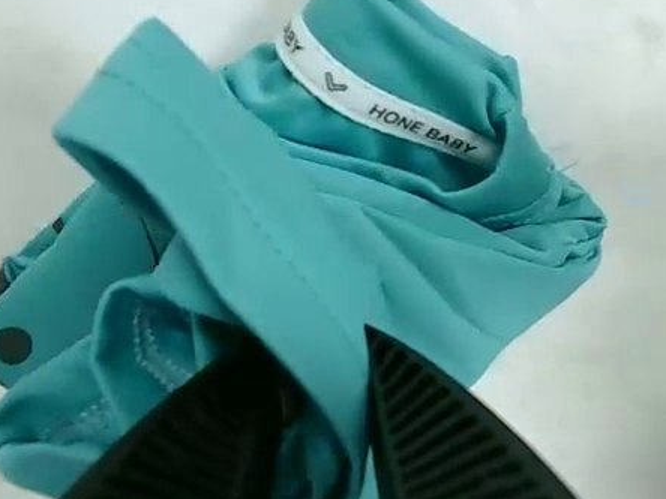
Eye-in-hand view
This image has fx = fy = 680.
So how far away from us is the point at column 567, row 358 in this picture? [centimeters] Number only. 20.7
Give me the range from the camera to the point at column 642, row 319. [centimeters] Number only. 19.9
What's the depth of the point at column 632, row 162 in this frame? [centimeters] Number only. 18.5
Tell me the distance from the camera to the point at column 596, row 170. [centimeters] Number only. 18.7
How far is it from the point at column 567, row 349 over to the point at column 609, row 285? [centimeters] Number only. 2.4
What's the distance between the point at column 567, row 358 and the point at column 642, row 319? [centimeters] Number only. 2.5
